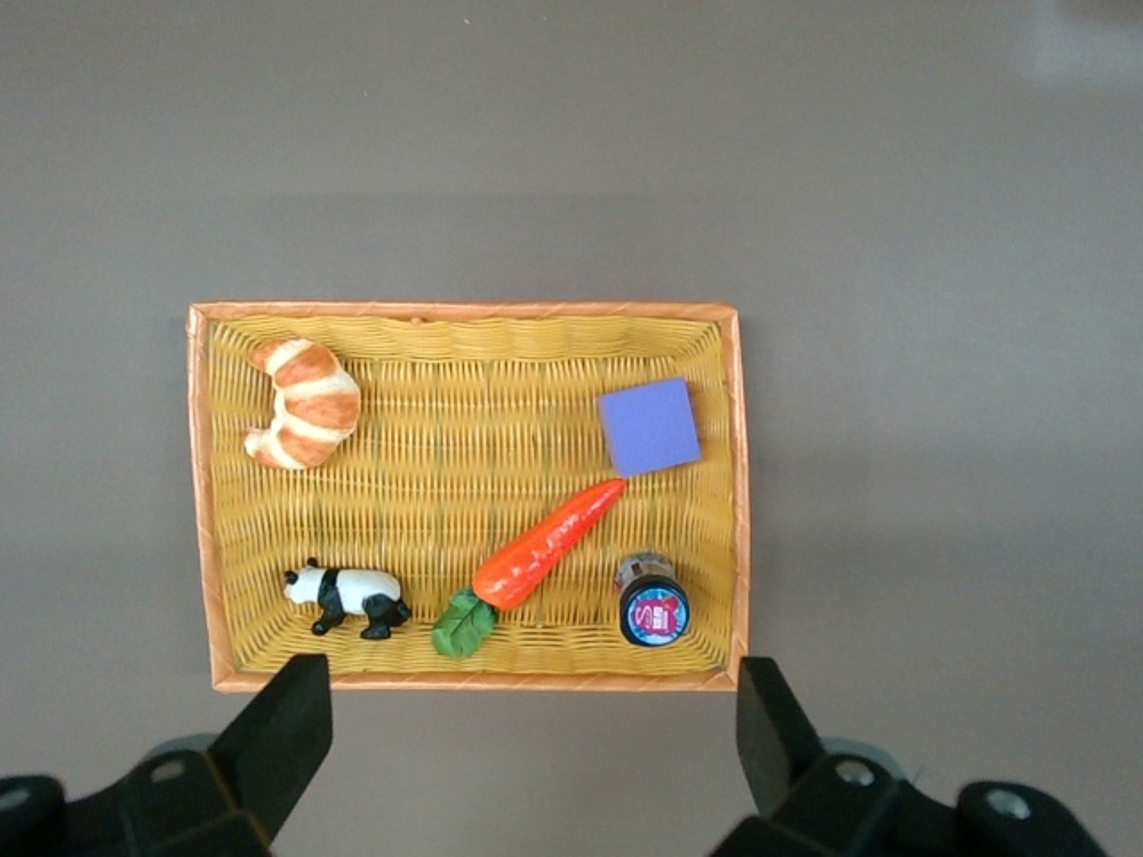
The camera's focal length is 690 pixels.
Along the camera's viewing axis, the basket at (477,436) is 22 in out.
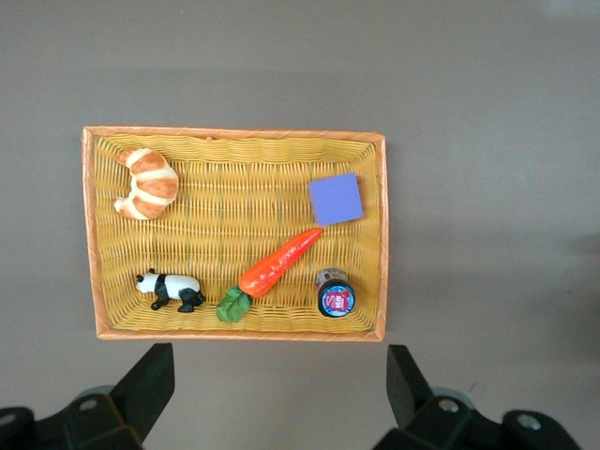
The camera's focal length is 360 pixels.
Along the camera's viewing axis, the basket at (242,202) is 21 in out.
